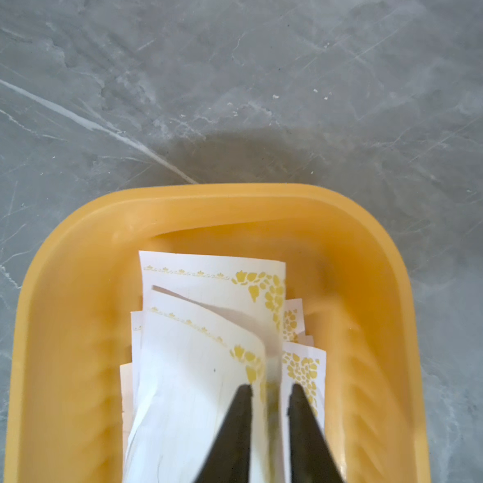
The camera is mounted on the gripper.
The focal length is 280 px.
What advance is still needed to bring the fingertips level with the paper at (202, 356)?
27 millimeters
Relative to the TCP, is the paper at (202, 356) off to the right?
no
